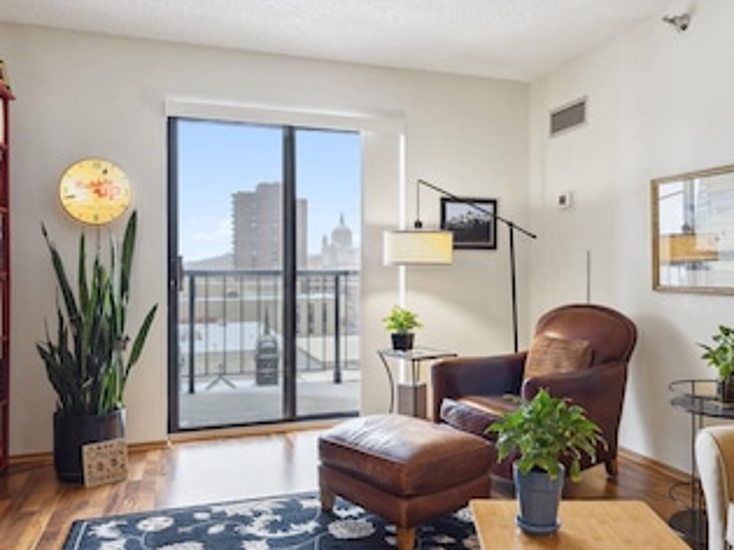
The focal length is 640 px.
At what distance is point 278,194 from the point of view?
454cm

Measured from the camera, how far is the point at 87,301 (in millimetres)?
3551

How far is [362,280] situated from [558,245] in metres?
1.42

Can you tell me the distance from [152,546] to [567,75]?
3.80 m

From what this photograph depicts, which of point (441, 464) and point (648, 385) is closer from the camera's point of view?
point (441, 464)

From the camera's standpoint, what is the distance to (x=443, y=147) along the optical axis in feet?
15.4

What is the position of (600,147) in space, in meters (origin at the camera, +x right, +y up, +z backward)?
(1.52, 0.82, -4.05)

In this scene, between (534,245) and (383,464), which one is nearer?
(383,464)

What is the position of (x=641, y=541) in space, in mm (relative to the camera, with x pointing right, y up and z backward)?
(753, -727, -1689)

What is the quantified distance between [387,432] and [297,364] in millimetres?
1939

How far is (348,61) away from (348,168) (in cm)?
74

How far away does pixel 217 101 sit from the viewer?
4236 mm

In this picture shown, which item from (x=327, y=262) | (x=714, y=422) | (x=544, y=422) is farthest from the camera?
(x=327, y=262)

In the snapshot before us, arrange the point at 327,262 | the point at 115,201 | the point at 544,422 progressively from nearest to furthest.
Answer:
the point at 544,422 → the point at 115,201 → the point at 327,262

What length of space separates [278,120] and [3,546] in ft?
9.33

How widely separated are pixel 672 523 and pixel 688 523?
7 cm

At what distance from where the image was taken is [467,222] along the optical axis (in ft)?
15.6

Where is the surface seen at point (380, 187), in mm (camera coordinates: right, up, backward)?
(117, 628, -4608)

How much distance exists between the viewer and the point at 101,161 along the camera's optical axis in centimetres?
397

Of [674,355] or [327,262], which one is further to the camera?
[327,262]

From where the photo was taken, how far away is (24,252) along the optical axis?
390 cm

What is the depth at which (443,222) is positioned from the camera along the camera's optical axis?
4704 mm

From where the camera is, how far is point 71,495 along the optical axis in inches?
131
